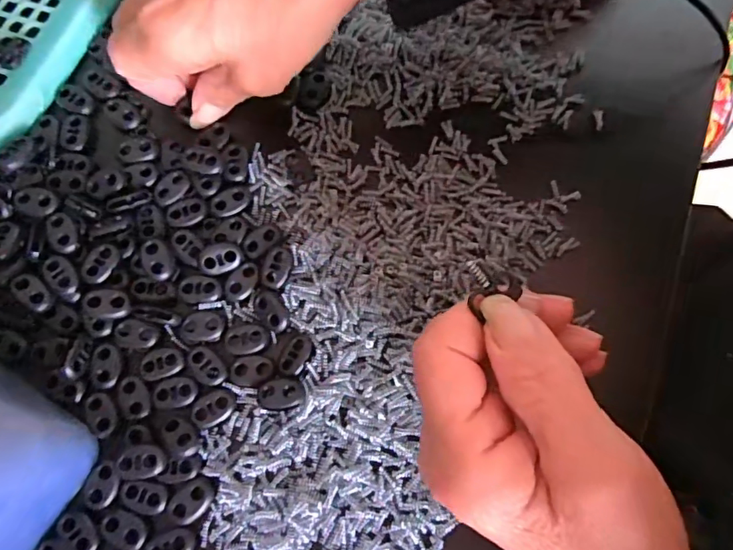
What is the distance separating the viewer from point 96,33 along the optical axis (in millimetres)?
294

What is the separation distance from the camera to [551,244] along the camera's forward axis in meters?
0.266

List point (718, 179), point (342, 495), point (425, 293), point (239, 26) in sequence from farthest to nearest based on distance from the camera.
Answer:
point (718, 179) > point (425, 293) > point (342, 495) > point (239, 26)

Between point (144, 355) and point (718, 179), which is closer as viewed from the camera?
point (144, 355)

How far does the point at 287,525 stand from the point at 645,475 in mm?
150

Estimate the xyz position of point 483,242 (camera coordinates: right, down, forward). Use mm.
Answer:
(59, -17, 263)

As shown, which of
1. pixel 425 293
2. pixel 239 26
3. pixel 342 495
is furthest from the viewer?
pixel 425 293

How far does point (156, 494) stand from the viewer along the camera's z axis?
0.231 m

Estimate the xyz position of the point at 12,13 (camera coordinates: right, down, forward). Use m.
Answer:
(-0.200, -0.148, 0.293)

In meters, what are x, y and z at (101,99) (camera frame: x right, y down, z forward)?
(-0.145, -0.096, 0.283)

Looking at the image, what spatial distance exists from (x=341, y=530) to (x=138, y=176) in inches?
7.91

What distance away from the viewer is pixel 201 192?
26.9 centimetres

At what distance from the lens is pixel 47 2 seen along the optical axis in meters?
0.291

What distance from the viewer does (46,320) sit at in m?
0.253

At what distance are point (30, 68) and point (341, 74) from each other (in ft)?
0.551

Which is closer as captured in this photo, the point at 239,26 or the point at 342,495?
the point at 239,26

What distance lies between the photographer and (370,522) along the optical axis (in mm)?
230

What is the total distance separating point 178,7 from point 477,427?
195 millimetres

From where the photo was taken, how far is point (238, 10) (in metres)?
0.207

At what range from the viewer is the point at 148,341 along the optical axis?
24.9cm

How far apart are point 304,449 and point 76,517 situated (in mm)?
104

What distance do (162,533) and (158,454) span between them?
0.034 meters
